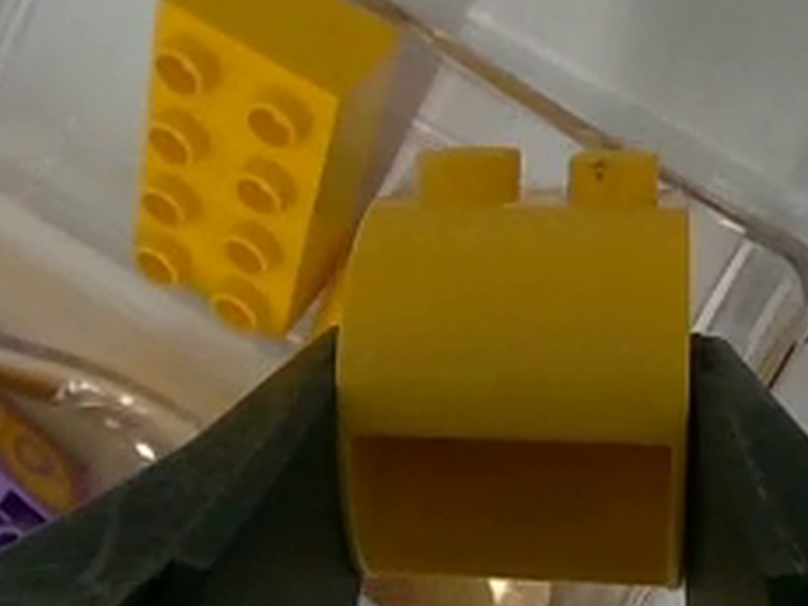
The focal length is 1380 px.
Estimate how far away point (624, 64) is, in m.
0.246
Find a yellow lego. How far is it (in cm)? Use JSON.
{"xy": [512, 355], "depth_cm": 12.9}
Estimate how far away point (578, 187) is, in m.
0.147
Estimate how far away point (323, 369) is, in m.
0.130
